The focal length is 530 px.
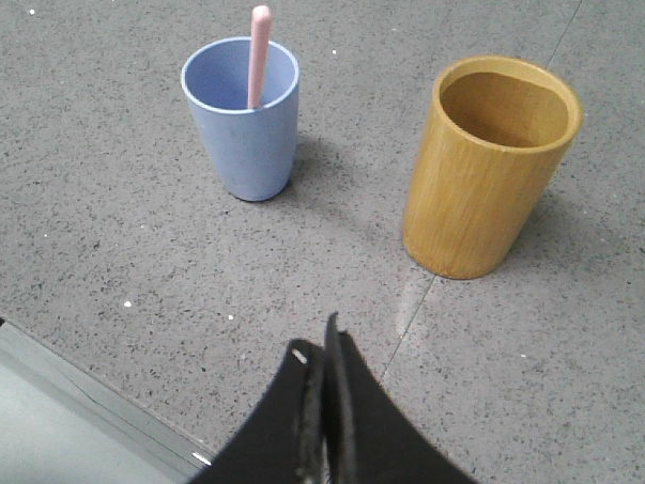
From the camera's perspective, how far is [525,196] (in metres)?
0.309

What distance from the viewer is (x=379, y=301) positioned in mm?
372

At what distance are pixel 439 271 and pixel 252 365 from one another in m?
0.146

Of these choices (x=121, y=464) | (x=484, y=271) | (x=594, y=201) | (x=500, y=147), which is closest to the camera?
(x=500, y=147)

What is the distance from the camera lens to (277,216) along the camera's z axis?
0.414 m

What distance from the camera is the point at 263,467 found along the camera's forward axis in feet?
0.225

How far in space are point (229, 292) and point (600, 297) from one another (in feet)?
0.856

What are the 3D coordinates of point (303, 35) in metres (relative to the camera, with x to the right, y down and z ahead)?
(-0.020, -0.217, 0.552)

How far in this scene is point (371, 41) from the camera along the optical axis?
0.546 metres

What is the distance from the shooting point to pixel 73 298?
0.371 m

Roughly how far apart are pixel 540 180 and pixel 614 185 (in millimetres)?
178

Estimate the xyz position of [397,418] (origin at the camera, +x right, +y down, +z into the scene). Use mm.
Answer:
(11, 27, 81)

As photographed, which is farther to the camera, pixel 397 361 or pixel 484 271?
pixel 484 271

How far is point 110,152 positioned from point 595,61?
47.0cm

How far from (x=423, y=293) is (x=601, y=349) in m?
0.119

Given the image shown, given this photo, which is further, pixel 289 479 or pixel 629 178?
pixel 629 178

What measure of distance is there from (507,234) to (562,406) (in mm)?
111

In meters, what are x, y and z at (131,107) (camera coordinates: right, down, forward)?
(-0.177, -0.125, 0.485)

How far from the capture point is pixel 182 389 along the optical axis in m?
0.335

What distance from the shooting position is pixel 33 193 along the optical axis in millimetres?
426

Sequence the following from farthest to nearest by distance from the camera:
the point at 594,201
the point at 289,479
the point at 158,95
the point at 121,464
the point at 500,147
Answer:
1. the point at 121,464
2. the point at 158,95
3. the point at 594,201
4. the point at 500,147
5. the point at 289,479

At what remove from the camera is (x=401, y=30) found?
0.557 m

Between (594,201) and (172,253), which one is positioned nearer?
(172,253)
